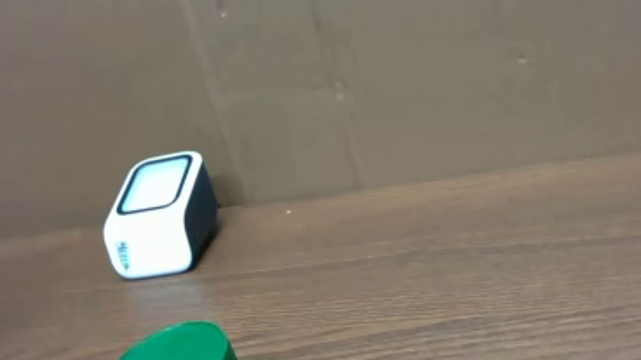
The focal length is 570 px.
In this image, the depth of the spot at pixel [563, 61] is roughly 54.7 cm.
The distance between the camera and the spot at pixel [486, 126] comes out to 59.3 cm.
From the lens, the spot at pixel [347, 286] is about 47.1 cm away.
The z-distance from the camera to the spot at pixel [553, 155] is 58.7 cm.
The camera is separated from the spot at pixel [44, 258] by 71.6 cm.
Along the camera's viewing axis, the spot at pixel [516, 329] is 36.6 cm out.
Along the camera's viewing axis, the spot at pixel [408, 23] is 57.1 cm out.
